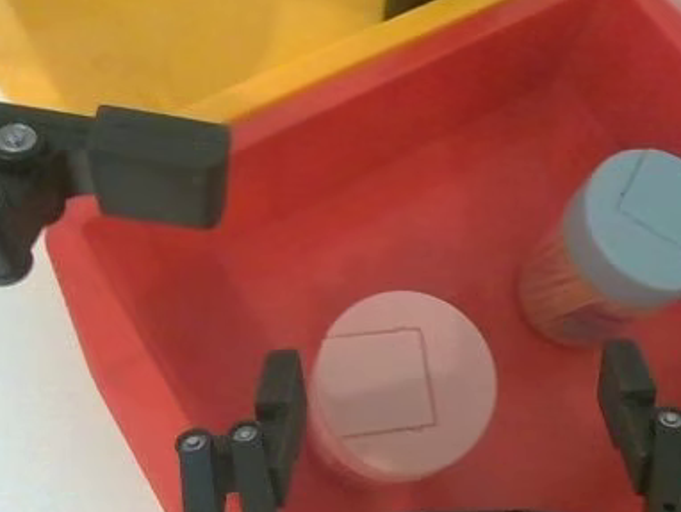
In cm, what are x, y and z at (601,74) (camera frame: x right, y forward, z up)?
(11.4, 29.3, 8.0)

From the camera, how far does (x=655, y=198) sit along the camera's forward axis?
21.1 cm

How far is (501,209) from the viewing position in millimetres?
296

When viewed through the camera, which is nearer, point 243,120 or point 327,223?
point 243,120

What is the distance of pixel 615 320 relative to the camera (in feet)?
0.770

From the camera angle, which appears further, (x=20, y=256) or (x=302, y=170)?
(x=302, y=170)

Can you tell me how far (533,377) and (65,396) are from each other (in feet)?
0.571

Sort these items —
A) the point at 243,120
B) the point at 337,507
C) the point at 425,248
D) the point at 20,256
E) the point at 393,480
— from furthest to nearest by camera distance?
1. the point at 425,248
2. the point at 337,507
3. the point at 243,120
4. the point at 393,480
5. the point at 20,256

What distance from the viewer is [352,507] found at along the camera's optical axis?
0.254m

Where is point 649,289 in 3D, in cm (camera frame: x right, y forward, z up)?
(9.4, 20.4, -1.0)

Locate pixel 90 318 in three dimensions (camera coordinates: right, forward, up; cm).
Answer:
(-6.8, 20.2, -1.7)

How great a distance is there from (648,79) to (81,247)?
0.221m

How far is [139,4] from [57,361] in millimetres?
161

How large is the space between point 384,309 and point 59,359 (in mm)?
138

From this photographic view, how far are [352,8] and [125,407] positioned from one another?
0.701 ft

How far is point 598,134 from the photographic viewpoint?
1.010 ft

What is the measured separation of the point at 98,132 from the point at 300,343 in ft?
0.597

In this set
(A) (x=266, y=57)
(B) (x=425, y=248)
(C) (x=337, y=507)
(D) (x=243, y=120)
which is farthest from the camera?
(A) (x=266, y=57)

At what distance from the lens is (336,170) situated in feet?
0.907

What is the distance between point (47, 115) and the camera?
101mm

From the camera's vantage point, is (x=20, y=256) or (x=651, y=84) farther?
(x=651, y=84)

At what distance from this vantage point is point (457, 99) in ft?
0.925

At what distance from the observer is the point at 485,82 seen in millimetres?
282
